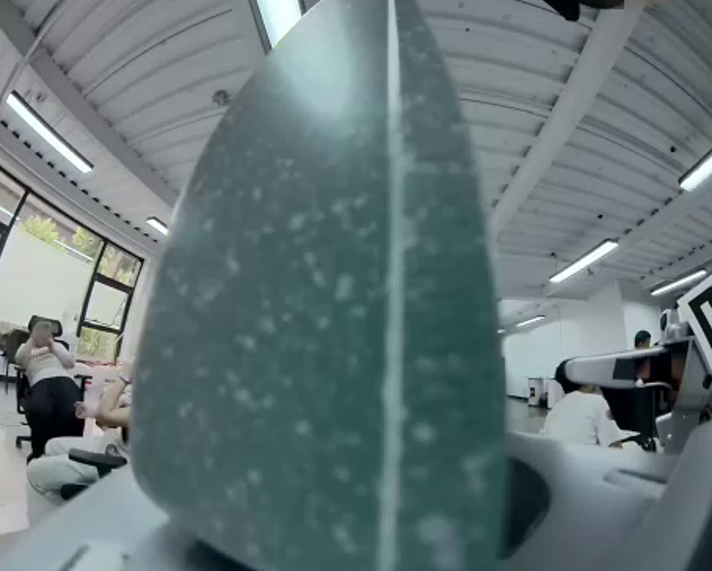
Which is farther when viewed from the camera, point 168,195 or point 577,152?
point 168,195

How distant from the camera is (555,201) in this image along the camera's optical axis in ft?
6.272

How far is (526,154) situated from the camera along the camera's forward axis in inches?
60.83

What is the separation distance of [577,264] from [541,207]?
91.4 centimetres

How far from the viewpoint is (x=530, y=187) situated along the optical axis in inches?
66.00

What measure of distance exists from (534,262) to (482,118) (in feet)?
9.131

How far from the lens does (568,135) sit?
43.94 inches

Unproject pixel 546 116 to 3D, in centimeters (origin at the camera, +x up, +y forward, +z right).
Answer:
(124.6, 118.6, 132.6)

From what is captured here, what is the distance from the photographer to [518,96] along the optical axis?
1.136 m

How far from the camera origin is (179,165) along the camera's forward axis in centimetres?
208.6

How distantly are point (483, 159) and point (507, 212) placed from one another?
0.643 m

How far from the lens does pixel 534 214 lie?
7.147 feet

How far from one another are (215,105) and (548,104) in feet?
8.008

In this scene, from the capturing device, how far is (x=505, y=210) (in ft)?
6.728

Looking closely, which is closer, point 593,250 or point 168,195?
point 593,250

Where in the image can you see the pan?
[337, 374]

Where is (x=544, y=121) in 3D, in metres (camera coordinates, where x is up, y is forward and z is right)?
(1.237, 1.229, 1.344)
